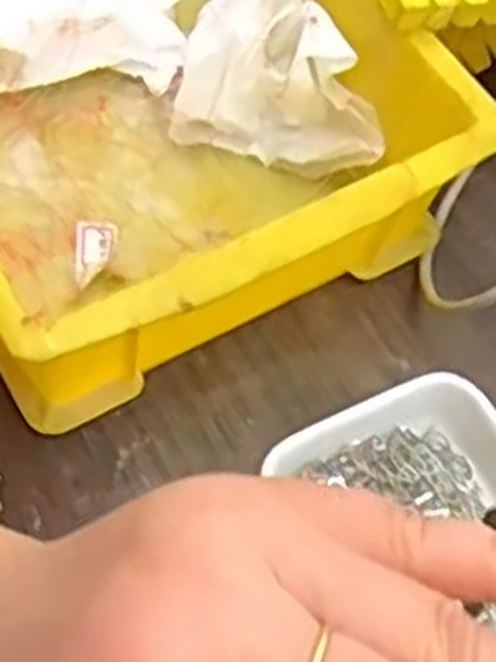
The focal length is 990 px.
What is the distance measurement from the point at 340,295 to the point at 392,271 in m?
0.022

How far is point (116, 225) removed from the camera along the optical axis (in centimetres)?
36.7

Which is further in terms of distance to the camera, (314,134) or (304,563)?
(314,134)

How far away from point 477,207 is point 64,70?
0.566ft

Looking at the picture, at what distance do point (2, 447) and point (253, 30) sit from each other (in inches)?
6.99

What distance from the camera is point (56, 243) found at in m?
0.361

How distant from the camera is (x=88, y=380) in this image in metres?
0.329

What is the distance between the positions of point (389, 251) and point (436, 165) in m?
0.059

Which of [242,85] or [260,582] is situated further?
[242,85]

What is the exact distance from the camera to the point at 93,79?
39.2cm

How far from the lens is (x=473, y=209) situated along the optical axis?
39.8cm

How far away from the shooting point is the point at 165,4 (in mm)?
401

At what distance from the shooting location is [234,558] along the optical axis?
171 millimetres

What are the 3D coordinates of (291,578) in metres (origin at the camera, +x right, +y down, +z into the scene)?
(0.007, 0.042, 0.172)

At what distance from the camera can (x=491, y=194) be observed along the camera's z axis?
1.310 feet

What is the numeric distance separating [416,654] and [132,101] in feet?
0.918

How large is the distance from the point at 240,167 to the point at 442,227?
3.27 inches

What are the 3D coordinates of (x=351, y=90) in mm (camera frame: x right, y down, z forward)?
(38, -90, 369)

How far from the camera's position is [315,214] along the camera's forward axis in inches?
11.83

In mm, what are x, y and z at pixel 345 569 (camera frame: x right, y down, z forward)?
(17, 42, 177)

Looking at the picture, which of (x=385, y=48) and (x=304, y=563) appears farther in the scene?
(x=385, y=48)
